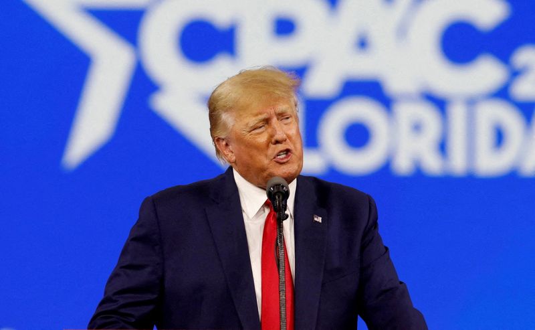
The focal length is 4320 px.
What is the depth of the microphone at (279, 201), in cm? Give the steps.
Opposite edges: (279, 177), (279, 220)
True size across the line of sight ≈ 8.9 cm
Apparent size = 220 − 177 = 43 px
Depth = focal length × true size ÷ apparent size = 4320 × 8.9 ÷ 43 = 894.1 cm
